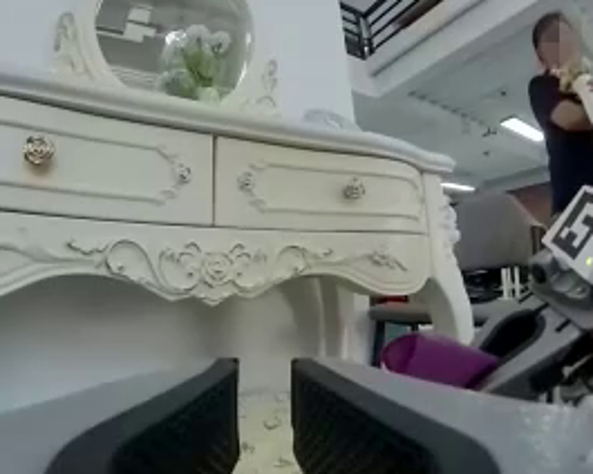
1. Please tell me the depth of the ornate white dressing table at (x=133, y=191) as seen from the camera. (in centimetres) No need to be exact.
Estimated at 35 centimetres.
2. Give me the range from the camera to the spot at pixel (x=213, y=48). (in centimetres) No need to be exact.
Looks like 71 centimetres.
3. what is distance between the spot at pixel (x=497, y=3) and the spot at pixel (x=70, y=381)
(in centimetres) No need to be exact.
About 320 centimetres apart.
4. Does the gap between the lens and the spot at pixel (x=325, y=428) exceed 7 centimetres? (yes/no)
Yes.
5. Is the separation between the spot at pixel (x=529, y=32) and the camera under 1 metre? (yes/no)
No.
